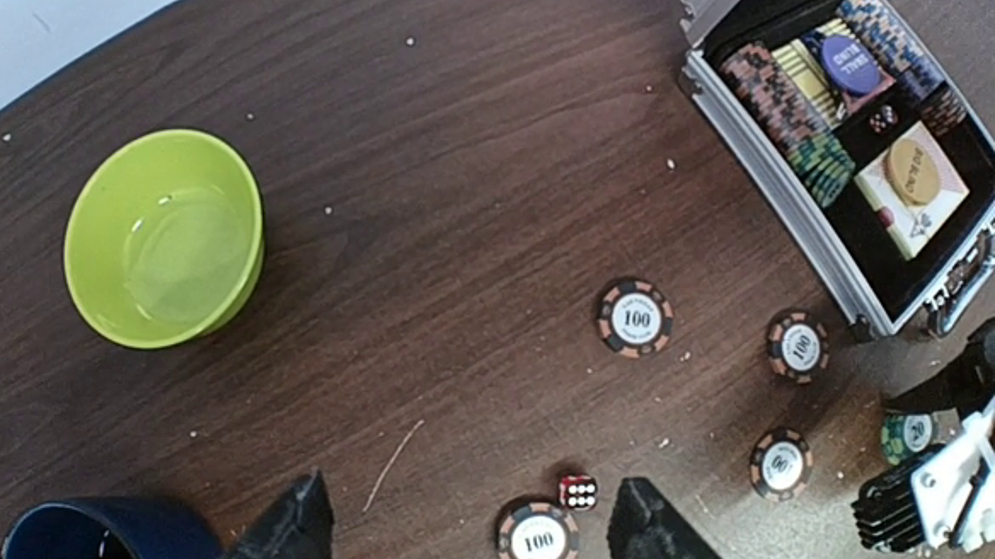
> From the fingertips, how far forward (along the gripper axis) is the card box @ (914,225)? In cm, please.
19.6 cm
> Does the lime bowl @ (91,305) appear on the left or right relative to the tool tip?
left
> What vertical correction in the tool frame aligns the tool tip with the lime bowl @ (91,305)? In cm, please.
down by 5.6 cm
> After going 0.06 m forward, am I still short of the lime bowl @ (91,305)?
yes
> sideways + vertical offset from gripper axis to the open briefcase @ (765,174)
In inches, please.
right by 6.9 in, then down by 0.8 in
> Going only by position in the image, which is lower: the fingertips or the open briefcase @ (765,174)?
the fingertips
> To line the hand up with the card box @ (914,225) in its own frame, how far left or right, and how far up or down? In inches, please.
right by 11.0 in, then down by 1.5 in
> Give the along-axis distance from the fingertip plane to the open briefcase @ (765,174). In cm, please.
22.8 cm
